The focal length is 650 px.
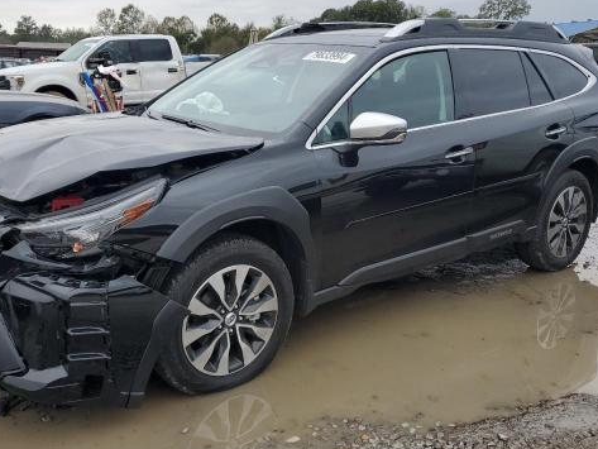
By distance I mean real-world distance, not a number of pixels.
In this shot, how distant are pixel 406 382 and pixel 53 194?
6.66ft

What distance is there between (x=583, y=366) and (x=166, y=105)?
2991mm

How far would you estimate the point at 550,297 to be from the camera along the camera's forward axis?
188 inches

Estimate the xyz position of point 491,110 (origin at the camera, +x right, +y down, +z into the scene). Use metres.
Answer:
(1.26, -0.75, 4.33)

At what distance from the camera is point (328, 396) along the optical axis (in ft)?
10.9

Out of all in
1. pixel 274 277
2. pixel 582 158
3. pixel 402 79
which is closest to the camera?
pixel 274 277

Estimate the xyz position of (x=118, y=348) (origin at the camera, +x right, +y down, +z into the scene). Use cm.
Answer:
(-76, 52, 271)

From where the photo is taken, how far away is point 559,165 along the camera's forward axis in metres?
4.75

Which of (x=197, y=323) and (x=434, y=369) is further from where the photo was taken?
(x=434, y=369)

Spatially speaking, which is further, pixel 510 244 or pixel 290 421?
pixel 510 244

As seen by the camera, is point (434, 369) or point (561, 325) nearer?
point (434, 369)

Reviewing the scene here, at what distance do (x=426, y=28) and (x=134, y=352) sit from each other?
2.71 metres

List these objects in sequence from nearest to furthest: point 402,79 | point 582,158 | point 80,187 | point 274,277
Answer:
point 80,187 → point 274,277 → point 402,79 → point 582,158

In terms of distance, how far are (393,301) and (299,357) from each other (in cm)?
112

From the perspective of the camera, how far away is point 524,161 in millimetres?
4494

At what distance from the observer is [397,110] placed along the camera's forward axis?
3846 mm

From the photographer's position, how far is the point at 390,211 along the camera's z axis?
3.70m

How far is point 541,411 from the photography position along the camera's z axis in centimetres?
328

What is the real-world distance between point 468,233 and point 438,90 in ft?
3.07

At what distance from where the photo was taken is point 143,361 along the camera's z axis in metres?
2.78

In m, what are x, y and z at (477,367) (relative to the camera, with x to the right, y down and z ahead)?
(1.00, 0.80, 3.71)

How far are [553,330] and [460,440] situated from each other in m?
1.56

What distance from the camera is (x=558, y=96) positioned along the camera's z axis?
15.9 feet
